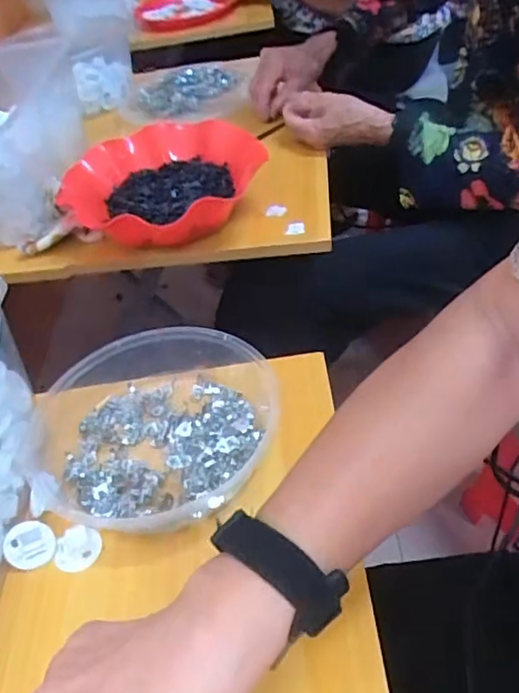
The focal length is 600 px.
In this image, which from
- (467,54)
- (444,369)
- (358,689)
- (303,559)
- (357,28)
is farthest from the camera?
(357,28)

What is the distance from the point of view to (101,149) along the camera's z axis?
0.748 m

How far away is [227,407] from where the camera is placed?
1.602 ft

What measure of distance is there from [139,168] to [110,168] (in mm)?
37

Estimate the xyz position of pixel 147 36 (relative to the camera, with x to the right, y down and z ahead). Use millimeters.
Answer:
(-246, -685, 1372)

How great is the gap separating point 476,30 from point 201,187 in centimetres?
37.2

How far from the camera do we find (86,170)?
72.5 centimetres

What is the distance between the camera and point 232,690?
239mm

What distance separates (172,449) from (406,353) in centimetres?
22.5

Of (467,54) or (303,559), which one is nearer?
(303,559)

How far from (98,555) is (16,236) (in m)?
0.458

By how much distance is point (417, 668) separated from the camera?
1.545 feet

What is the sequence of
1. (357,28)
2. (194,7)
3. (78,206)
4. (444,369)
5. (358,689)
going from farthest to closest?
(194,7) > (357,28) > (78,206) > (358,689) > (444,369)

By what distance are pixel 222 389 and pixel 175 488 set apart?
3.80 inches

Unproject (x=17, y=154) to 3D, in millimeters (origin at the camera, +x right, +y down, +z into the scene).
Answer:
(-255, -202, 653)

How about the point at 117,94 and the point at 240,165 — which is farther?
the point at 117,94

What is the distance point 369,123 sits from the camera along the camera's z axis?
737mm

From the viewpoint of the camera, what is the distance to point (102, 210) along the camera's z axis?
70.0cm

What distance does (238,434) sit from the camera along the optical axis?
1.492ft

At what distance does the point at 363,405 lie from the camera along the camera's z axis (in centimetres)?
30.2

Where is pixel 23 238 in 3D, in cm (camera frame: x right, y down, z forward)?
(-28.2, -12.9, 73.8)

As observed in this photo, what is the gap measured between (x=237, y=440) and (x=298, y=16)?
3.724 ft
